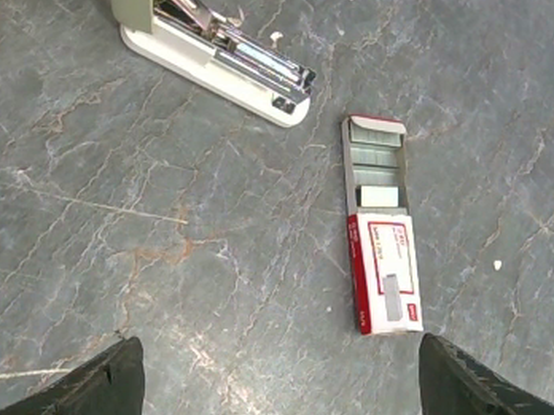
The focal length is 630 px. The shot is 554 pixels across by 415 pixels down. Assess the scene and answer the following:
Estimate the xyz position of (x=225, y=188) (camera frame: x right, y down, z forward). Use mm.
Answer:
(-27, -9, 329)

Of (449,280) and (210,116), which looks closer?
(210,116)

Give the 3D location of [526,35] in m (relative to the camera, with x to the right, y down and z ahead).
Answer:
(0.183, -0.126, 0.469)

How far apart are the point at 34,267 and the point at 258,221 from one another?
115 millimetres

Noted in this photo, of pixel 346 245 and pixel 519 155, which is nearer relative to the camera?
pixel 346 245

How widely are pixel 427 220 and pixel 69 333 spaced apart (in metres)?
0.22

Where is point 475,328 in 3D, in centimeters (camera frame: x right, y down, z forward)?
(12.6, 7.7, 39.0)

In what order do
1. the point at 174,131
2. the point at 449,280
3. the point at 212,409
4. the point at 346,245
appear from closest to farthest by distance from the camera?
the point at 212,409
the point at 174,131
the point at 346,245
the point at 449,280

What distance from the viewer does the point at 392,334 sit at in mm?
359

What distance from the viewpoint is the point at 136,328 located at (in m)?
0.29

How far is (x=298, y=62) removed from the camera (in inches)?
14.48

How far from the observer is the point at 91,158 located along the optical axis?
0.983ft

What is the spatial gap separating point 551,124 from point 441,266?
160 millimetres

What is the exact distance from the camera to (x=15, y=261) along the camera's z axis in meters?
0.27

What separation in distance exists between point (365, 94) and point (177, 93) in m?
0.12

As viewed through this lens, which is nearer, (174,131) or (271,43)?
(174,131)

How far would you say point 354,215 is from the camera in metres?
0.35

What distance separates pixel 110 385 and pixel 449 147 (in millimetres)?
334

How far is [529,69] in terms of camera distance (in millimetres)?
464

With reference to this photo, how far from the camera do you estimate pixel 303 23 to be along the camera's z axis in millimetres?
374

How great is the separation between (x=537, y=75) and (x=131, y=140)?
0.31 metres

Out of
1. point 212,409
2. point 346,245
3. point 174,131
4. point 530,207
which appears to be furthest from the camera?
point 530,207

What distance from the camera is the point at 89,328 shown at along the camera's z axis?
0.926 ft
